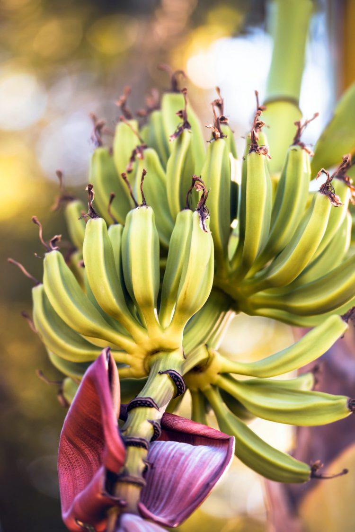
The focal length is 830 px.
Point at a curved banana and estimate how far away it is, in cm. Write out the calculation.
Pixel: (252, 214)
Opposite edges: (239, 281), (260, 146)
Size in the image = √((260 - 239)² + (281 - 146)²) = 137 px
Real size ≈ 11.6 cm
Distance = focal length · real size / size in the image = 830 · 11.6 / 137 = 70.3 cm
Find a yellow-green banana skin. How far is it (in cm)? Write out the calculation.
Pixel: (295, 351)
Opposite edges: (226, 371), (347, 326)
Size in the image = √((347 - 226)² + (371 - 326)²) = 129 px
Real size ≈ 11.0 cm
Distance = focal length · real size / size in the image = 830 · 11.0 / 129 = 70.8 cm
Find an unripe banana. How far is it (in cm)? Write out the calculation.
Pixel: (142, 262)
Opposite edges: (137, 207), (148, 332)
Size in the image = √((148 - 137)² + (332 - 207)²) = 125 px
Real size ≈ 10.2 cm
Distance = focal length · real size / size in the image = 830 · 10.2 / 125 = 67.7 cm
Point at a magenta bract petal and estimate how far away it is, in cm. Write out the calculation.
Pixel: (182, 469)
Opposite edges: (155, 521), (206, 427)
Size in the image = √((206 - 155)² + (521 - 427)²) = 107 px
Real size ≈ 7.5 cm
Distance = focal length · real size / size in the image = 830 · 7.5 / 107 = 58.2 cm
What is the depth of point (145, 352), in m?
0.679
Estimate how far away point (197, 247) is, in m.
0.655
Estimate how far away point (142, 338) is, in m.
0.673
